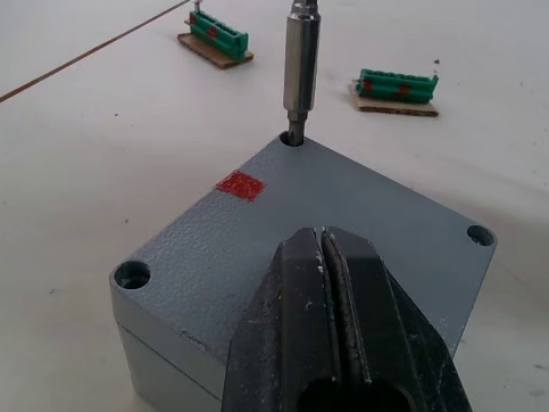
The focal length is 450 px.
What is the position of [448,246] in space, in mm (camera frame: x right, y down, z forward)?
(46, 11, 119)

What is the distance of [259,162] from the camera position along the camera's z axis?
0.135 metres

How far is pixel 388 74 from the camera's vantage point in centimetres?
26.5

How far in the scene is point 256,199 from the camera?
4.85 inches

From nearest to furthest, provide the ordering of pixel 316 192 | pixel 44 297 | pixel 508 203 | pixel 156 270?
1. pixel 156 270
2. pixel 316 192
3. pixel 44 297
4. pixel 508 203

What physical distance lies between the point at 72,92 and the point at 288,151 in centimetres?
15.6

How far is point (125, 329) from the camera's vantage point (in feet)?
0.353

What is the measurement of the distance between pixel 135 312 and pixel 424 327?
0.062 meters

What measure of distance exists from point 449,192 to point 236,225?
14.6cm

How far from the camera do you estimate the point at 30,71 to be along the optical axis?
248mm

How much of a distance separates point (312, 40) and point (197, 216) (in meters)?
0.055

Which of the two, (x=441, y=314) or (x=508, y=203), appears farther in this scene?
(x=508, y=203)

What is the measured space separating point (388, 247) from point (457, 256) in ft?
0.061

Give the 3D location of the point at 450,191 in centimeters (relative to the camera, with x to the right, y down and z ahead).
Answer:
(8.9, -0.7, 22.5)

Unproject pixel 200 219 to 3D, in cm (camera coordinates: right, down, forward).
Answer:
(-1.9, 0.3, 11.6)

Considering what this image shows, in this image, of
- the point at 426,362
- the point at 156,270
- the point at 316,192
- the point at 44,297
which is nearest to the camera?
the point at 426,362

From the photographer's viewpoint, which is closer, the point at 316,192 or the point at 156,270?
the point at 156,270

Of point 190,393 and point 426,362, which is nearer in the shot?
point 426,362

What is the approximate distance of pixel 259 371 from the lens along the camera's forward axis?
61 millimetres

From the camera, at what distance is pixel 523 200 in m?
0.228

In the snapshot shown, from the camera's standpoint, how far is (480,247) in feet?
0.395

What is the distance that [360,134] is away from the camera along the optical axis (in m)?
0.248
